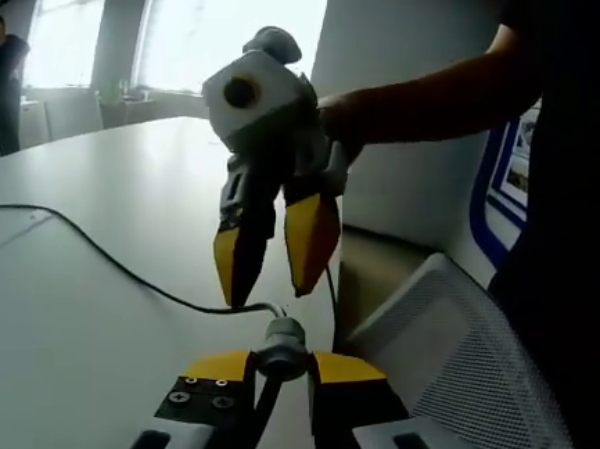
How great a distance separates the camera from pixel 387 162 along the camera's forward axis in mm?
2292

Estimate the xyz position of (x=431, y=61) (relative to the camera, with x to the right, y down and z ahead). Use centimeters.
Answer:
(101.7, -121.7, 180.8)

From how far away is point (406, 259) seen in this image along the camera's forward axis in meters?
2.43

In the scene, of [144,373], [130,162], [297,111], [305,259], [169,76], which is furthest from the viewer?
[169,76]

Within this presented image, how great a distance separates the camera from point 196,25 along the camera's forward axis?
6.962 feet

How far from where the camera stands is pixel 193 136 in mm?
1356

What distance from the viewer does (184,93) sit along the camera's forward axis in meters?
2.30

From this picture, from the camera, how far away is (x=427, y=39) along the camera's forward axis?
1.75 metres

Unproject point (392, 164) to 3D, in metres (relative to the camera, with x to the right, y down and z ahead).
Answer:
(0.764, -0.489, 2.283)

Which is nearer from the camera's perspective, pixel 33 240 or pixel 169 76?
pixel 33 240

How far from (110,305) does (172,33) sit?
285.5 centimetres

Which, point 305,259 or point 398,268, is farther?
point 398,268

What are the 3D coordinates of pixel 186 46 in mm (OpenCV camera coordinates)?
(-1034, -1665, 2215)

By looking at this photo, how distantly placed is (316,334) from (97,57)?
357.7 centimetres

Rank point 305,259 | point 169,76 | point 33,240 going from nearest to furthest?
point 305,259
point 33,240
point 169,76

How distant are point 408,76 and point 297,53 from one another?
212.0 cm

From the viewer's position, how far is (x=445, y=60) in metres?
1.78

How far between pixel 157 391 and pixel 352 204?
7.942 ft

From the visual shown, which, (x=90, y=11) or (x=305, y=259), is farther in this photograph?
(x=90, y=11)

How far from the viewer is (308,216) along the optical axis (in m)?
0.15

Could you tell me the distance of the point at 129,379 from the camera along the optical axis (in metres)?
0.24

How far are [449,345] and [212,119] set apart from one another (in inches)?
12.14

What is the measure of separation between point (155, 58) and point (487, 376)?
3.17 meters
